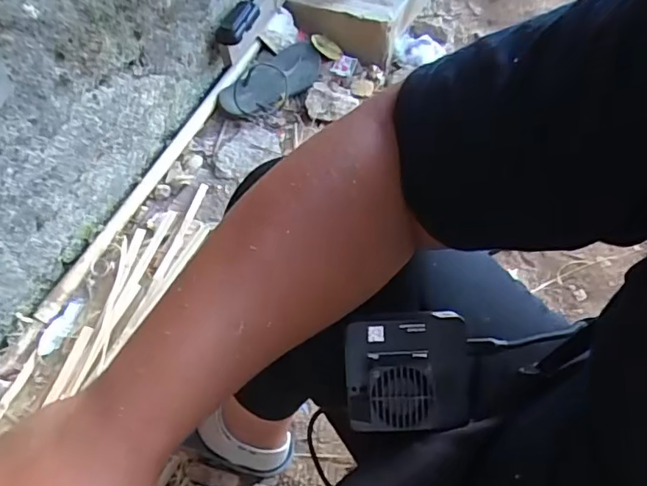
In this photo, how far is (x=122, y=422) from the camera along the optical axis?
257 millimetres

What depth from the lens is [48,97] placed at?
2.231 feet

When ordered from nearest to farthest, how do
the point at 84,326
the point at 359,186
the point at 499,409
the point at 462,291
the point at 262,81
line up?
1. the point at 359,186
2. the point at 499,409
3. the point at 462,291
4. the point at 84,326
5. the point at 262,81

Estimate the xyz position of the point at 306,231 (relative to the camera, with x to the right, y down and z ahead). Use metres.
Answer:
(-0.009, -0.006, 0.282)

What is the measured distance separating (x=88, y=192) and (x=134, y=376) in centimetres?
63.1

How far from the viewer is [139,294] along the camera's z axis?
0.81 meters

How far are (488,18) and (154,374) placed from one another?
1.27m

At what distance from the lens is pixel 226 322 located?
273 mm

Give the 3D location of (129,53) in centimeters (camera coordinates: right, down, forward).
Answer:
(-29.4, -28.6, 78.2)

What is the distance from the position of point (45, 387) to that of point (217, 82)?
24.61 inches

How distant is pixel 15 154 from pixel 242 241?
538 millimetres

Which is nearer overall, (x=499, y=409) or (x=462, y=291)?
(x=499, y=409)

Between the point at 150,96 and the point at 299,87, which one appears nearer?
the point at 150,96

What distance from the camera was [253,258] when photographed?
0.28m

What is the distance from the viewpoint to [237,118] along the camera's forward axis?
988 mm

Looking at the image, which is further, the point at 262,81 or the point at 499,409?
the point at 262,81

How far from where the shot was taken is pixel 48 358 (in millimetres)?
744

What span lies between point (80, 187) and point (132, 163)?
0.11 meters

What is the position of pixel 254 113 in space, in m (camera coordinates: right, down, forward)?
(-0.133, -0.245, 0.999)

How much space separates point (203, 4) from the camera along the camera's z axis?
900mm

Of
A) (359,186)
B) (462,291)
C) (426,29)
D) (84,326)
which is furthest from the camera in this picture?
(426,29)

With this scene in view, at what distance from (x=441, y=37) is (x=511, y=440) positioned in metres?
1.03

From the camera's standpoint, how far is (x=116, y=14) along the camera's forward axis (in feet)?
2.40
